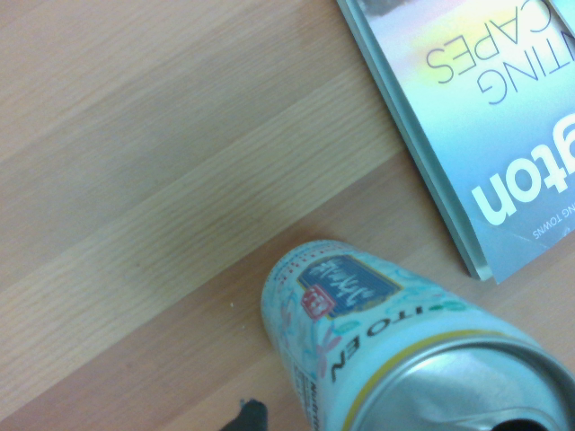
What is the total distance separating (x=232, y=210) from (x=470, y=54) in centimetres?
12.4

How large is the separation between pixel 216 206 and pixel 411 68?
0.331 ft

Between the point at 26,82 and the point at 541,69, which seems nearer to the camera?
the point at 26,82

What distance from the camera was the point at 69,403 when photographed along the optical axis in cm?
22.3

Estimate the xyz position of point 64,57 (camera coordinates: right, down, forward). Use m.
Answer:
(-0.089, -0.061, 0.217)

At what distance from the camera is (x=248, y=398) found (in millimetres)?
236

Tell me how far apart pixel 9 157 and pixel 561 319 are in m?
0.254

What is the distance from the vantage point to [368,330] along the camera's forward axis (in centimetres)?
12.2

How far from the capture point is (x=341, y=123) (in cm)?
23.9

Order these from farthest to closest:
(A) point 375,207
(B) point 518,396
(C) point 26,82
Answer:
(A) point 375,207
(C) point 26,82
(B) point 518,396

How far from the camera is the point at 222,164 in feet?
0.755

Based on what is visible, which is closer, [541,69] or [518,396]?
[518,396]

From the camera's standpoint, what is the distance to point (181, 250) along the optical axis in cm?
22.9

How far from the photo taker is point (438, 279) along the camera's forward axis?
0.823 ft

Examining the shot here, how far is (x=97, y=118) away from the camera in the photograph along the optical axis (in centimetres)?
22.1

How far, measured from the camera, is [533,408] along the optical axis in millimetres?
108

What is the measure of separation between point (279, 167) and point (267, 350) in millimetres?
80

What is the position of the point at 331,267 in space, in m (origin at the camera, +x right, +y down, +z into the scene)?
(0.014, 0.018, 0.174)

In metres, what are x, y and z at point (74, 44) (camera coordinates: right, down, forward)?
(-0.085, -0.066, 0.218)

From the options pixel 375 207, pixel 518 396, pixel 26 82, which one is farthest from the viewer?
pixel 375 207

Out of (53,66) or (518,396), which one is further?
(53,66)

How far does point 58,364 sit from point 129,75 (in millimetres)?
120
